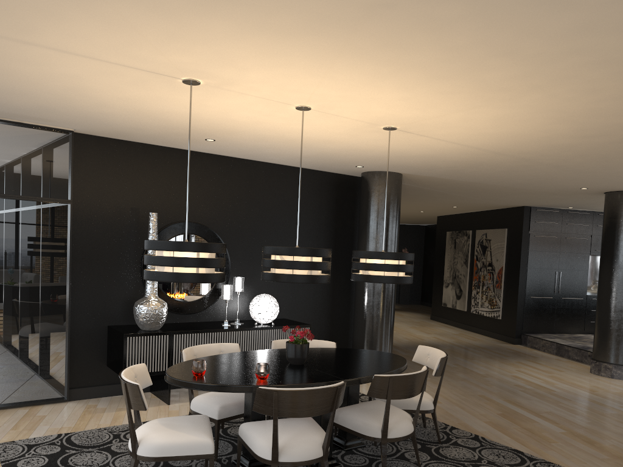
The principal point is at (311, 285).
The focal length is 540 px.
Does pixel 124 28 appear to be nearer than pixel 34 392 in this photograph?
Yes

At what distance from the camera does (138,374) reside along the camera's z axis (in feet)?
12.2

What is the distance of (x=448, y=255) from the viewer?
13374 mm

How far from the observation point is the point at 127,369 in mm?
3620

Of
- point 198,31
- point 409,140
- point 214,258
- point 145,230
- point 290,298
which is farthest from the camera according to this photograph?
point 290,298

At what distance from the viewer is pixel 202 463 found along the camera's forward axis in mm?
4067

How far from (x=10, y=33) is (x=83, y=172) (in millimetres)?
2687

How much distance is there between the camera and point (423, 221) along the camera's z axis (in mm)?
16305

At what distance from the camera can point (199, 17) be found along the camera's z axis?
2558 millimetres

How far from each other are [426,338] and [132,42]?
29.5 feet

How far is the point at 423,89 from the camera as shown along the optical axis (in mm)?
3484

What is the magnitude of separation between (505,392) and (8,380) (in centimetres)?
559

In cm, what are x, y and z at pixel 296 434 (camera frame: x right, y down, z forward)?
(-10, 100, 357)

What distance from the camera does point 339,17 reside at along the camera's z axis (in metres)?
2.49

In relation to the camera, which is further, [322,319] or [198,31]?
[322,319]

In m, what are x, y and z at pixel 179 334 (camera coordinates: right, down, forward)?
(-1.37, 0.51, 5.55)

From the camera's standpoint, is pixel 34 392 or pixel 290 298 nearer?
pixel 34 392

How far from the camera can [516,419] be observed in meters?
5.60

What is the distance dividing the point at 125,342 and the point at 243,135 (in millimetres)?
2313

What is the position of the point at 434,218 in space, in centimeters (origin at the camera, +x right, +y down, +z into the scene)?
(345, -186, 1506)

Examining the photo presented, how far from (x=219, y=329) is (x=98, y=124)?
2.36 m

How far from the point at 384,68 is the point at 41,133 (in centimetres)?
368

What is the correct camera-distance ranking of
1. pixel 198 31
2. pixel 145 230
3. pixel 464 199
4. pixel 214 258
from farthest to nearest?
pixel 464 199
pixel 145 230
pixel 214 258
pixel 198 31
